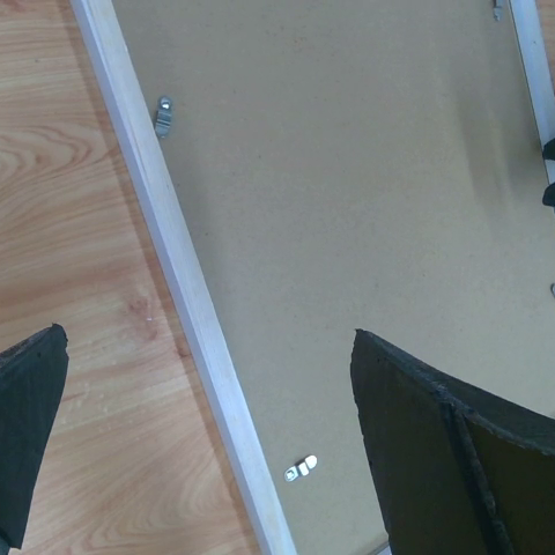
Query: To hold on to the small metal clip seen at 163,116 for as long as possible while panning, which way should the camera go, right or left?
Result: left
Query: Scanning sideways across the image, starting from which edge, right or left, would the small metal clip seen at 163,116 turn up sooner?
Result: left
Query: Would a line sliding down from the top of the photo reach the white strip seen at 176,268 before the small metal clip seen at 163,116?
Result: no
